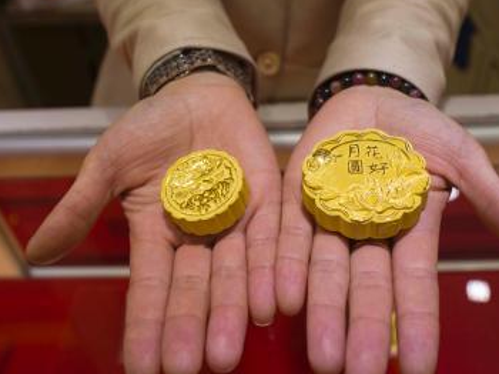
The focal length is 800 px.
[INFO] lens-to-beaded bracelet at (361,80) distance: 53.3 cm
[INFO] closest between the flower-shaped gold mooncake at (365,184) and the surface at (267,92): The flower-shaped gold mooncake at (365,184)
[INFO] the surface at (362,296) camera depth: 43.3 cm
